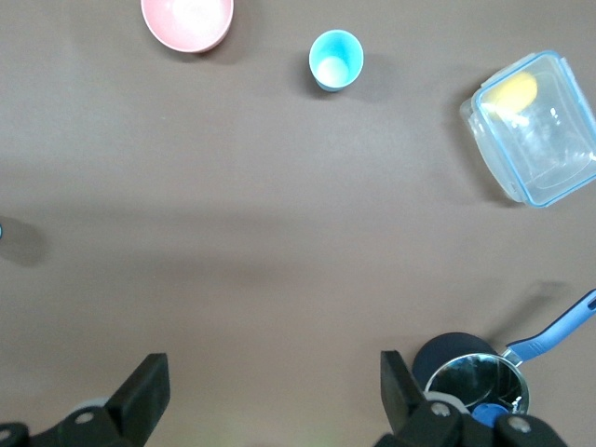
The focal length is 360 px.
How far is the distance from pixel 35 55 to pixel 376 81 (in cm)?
55.2

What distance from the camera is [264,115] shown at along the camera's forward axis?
587 mm

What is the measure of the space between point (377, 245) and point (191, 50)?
429mm

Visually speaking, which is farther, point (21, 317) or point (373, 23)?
point (21, 317)

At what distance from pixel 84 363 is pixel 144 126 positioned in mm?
460

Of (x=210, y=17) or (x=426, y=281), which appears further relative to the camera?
(x=426, y=281)

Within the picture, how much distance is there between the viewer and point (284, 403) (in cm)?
68.1

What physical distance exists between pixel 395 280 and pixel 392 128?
0.26 metres

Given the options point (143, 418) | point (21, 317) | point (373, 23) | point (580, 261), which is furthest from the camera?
point (21, 317)

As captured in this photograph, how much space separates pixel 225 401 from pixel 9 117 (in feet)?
2.06

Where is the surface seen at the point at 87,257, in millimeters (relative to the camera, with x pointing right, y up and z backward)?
(-380, -58, -637)

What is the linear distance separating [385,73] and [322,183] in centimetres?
20.1

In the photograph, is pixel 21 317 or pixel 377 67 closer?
pixel 377 67

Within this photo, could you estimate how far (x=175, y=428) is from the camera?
0.70 meters

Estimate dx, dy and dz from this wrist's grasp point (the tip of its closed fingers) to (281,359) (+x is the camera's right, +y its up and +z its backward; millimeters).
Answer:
(-24, -190, -501)

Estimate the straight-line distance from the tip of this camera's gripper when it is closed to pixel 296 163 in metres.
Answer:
0.47

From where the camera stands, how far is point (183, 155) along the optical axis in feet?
1.98

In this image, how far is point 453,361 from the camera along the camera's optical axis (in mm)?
572

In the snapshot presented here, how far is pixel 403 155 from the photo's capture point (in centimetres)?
59.2

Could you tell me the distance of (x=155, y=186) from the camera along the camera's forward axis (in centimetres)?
61.3

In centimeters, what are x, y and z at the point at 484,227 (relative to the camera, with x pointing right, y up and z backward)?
(31.3, -0.5, -60.9)

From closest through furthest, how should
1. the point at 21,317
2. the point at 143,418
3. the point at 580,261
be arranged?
the point at 143,418 < the point at 580,261 < the point at 21,317

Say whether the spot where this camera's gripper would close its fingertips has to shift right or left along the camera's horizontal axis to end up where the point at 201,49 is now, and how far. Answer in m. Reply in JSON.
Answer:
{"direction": "left", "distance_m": 0.138}

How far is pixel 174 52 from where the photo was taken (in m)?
0.57

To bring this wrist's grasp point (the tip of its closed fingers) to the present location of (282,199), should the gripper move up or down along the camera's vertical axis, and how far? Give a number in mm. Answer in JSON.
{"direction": "up", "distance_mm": 102}

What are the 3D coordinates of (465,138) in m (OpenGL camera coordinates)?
(0.268, 0.141, -0.584)

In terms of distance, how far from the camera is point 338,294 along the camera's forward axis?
64.0 centimetres
